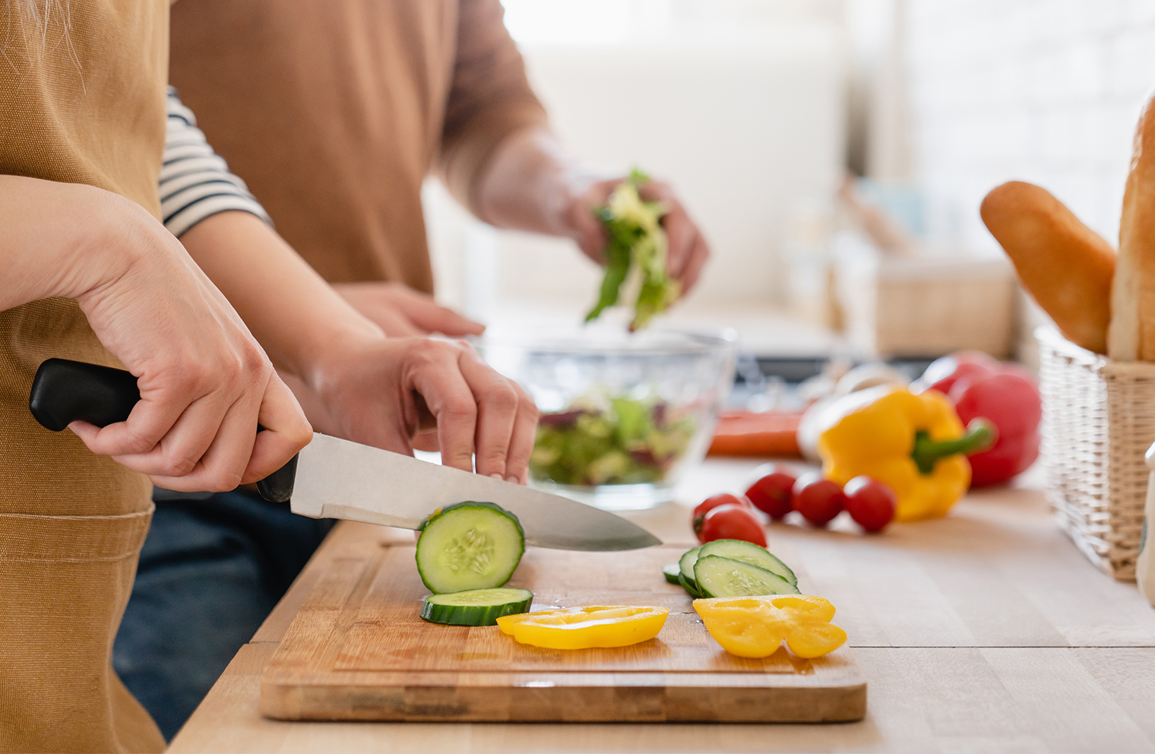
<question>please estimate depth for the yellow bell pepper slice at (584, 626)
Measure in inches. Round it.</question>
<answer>~32 in</answer>
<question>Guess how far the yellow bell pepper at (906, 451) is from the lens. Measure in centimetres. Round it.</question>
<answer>~116 cm</answer>
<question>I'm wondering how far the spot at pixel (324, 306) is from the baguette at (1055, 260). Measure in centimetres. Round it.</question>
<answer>~44 cm</answer>
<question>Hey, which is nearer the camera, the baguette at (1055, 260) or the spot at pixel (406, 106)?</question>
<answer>the baguette at (1055, 260)</answer>
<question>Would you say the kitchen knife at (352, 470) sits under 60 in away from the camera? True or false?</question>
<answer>true</answer>
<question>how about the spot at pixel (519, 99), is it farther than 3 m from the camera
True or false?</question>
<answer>false</answer>
